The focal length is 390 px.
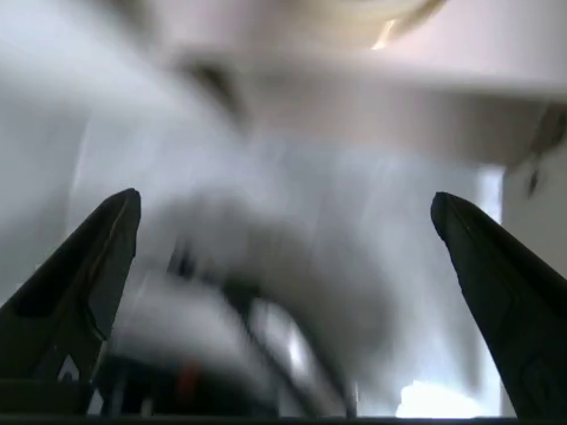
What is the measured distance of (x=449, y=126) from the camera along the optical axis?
1.840 feet

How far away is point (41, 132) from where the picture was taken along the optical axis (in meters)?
0.70

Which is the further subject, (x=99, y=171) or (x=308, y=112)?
(x=99, y=171)

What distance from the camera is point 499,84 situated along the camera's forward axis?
0.923 ft

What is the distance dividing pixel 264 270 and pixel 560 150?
487 mm

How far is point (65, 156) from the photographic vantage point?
0.77 meters

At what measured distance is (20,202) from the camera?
2.280 feet

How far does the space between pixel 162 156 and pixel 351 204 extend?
410 mm

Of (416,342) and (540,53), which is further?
(416,342)

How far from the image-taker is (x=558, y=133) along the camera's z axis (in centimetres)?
43.3

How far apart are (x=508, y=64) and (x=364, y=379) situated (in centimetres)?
54.9

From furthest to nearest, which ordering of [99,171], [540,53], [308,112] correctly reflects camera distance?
[99,171]
[308,112]
[540,53]

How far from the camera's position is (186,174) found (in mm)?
794

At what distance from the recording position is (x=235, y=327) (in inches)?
19.45

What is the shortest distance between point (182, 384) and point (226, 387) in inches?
2.42

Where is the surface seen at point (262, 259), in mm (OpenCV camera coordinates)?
(-39, 89, 736)

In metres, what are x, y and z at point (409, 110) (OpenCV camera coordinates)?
(0.182, -0.149, 0.570)

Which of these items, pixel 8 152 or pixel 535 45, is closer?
pixel 535 45

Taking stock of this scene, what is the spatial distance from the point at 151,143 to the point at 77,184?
187 mm

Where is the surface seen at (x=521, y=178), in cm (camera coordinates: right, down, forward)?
(30.7, -4.4, 51.3)

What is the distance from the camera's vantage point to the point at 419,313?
65.7 centimetres

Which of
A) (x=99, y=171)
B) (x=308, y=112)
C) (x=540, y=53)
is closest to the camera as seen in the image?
(x=540, y=53)

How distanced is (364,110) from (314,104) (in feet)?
0.25
